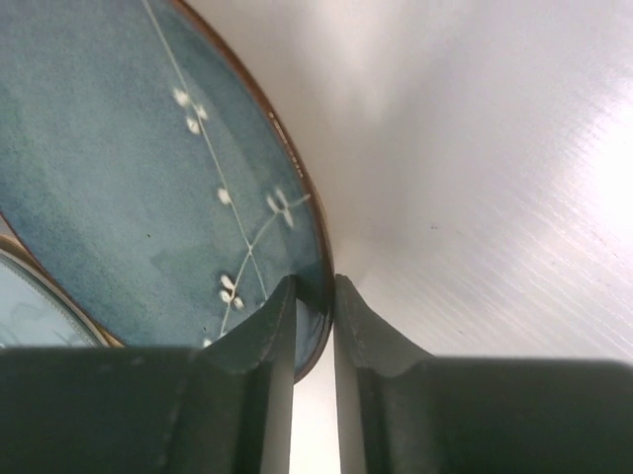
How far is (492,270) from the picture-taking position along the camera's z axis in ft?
0.482

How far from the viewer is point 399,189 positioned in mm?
147

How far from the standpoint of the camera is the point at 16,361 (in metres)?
0.034

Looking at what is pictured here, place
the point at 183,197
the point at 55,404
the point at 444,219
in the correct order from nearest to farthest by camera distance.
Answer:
1. the point at 55,404
2. the point at 444,219
3. the point at 183,197

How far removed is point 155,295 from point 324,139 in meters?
0.133

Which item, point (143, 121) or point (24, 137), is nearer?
point (143, 121)

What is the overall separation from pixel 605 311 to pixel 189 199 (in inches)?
6.77

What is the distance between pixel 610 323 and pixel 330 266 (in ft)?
0.341

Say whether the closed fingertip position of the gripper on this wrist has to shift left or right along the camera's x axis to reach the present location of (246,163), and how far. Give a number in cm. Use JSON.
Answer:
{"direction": "left", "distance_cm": 2.7}

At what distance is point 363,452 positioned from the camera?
6.2 cm

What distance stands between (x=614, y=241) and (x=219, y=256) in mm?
156

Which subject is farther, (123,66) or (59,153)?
(59,153)

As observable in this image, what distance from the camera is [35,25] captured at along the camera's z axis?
0.153 m

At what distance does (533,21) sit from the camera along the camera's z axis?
106mm

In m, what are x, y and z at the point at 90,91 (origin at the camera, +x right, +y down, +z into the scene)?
(-0.098, -0.065, 0.164)

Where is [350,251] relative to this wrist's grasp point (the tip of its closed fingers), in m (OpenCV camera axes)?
(0.016, -0.013, 0.022)

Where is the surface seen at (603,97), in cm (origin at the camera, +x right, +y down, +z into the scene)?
(8.1, -4.1, 10.8)

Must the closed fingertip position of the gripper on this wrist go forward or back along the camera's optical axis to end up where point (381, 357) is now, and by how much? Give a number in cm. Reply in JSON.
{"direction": "back", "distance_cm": 7.5}

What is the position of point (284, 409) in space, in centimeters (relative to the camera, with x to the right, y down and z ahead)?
(-0.8, 3.8, 8.7)

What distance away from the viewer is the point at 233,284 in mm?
189

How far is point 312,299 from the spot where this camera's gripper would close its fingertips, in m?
0.013

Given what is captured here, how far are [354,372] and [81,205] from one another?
0.196 metres

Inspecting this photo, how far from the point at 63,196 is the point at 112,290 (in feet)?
0.195

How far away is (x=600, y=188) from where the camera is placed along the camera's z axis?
0.389 feet

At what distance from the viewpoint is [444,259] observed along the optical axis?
153 millimetres

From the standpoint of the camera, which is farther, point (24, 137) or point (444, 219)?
point (24, 137)

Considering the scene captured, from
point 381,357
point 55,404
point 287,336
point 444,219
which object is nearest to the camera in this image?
point 55,404
